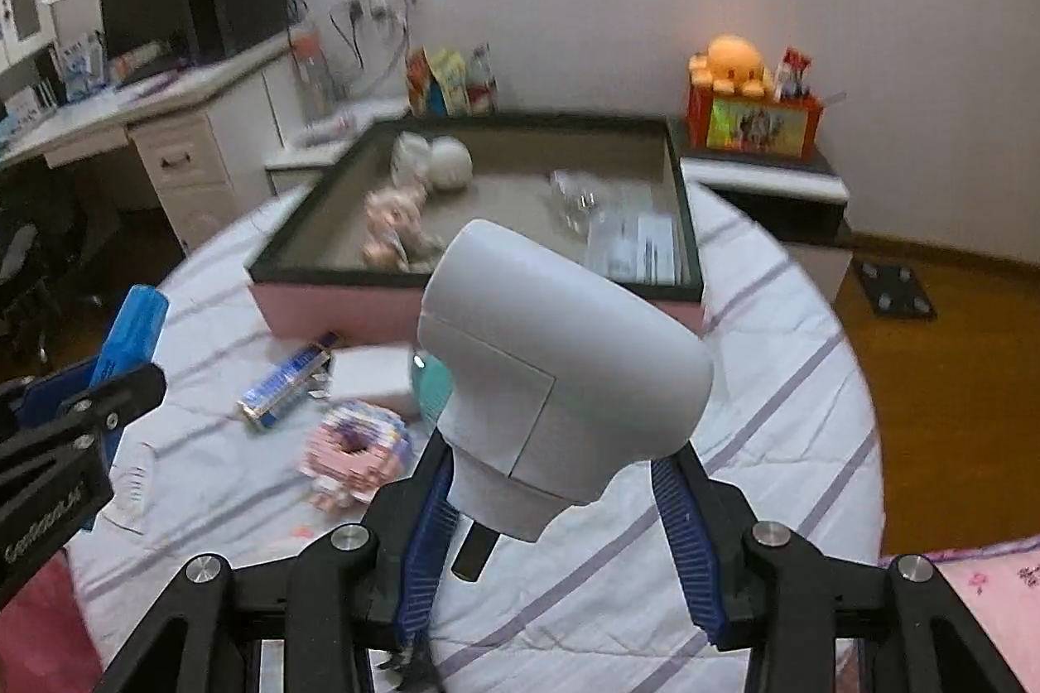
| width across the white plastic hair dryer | 2in |
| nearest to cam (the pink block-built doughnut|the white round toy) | The pink block-built doughnut |
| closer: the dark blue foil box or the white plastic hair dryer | The white plastic hair dryer |
